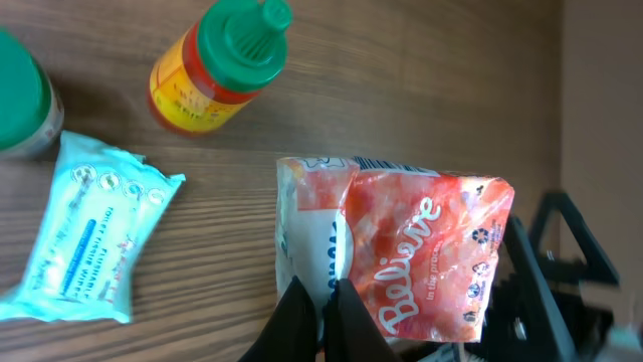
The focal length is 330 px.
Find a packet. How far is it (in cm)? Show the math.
Pixel: (113, 192)
Edges: (63, 318), (125, 151)
Size in pixels = sqrt((125 - 63)^2 + (318 - 151)^2) = 178 px
True size ≈ 11.8 cm
Distance from the camera = focal length * true size / size in pixels = 330 * 11.8 / 178 = 21.9 cm
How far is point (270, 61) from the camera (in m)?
0.150
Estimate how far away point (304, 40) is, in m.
0.339
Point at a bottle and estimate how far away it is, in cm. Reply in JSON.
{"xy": [213, 71], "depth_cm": 14.4}
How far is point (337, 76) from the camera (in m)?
0.362
